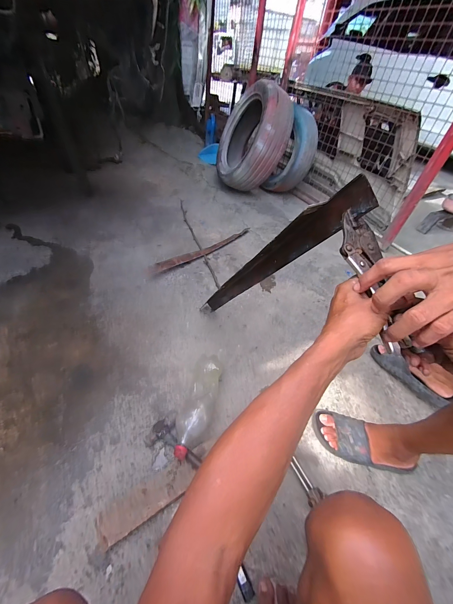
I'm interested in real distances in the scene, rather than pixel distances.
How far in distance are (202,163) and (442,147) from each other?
1750 mm

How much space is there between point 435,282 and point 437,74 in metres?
1.478

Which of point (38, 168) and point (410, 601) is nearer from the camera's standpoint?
point (410, 601)

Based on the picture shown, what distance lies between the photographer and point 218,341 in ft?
3.023

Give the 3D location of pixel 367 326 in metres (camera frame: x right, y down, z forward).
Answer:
(0.165, 0.029, 0.292)

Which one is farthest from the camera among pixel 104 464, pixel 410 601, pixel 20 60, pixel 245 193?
pixel 245 193

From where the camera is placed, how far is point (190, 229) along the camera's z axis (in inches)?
57.82

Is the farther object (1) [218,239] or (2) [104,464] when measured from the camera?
(1) [218,239]

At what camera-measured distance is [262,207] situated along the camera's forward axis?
1.774 m

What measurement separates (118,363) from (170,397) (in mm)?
216

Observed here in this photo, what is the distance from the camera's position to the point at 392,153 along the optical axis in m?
1.403

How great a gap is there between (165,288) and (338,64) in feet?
5.573

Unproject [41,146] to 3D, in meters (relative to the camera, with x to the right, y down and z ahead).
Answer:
(-0.995, -0.835, 1.337)

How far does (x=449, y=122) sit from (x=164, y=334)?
1.537 meters

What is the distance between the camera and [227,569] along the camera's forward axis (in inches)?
7.76

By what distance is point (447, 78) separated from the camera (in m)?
1.073

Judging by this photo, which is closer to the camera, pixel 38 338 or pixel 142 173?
pixel 38 338

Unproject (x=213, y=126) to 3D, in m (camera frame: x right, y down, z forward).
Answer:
(-0.120, -1.643, 2.340)

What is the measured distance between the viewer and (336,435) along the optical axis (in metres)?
0.688

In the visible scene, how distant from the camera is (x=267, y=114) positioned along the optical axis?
1.432m

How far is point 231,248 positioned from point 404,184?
105.3 centimetres

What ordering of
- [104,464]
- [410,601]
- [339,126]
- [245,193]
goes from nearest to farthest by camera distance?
[410,601], [104,464], [339,126], [245,193]

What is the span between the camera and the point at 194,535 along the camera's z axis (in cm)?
20.2
